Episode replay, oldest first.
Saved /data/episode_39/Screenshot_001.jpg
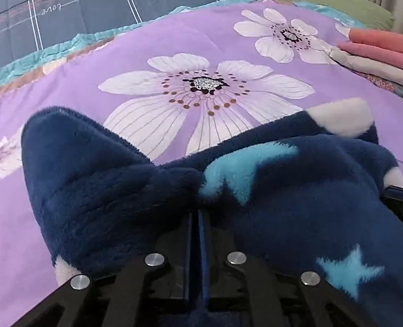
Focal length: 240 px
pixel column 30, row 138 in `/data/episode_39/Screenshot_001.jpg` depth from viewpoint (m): 0.10
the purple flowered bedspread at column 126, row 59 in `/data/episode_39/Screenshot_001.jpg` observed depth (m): 0.34
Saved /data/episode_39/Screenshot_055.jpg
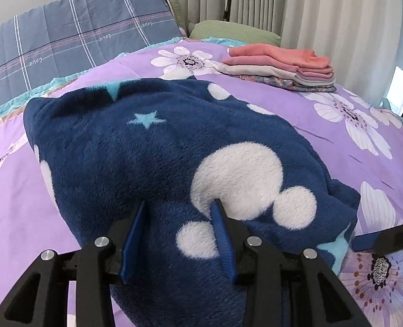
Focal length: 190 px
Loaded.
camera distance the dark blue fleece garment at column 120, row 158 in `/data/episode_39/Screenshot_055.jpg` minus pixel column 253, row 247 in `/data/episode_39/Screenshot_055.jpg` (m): 0.04
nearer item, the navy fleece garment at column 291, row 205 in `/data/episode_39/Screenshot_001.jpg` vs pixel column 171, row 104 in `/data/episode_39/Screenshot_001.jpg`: navy fleece garment at column 291, row 205 in `/data/episode_39/Screenshot_001.jpg`
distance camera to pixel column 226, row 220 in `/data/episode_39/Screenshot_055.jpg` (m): 0.10
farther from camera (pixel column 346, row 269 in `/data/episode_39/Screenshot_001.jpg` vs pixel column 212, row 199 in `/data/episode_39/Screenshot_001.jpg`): pixel column 212, row 199 in `/data/episode_39/Screenshot_001.jpg`
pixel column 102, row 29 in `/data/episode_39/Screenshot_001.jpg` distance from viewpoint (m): 0.56
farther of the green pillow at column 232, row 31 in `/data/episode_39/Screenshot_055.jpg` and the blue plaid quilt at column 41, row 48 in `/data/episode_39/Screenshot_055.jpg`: green pillow
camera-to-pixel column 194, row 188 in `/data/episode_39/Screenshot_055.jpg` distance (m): 0.12
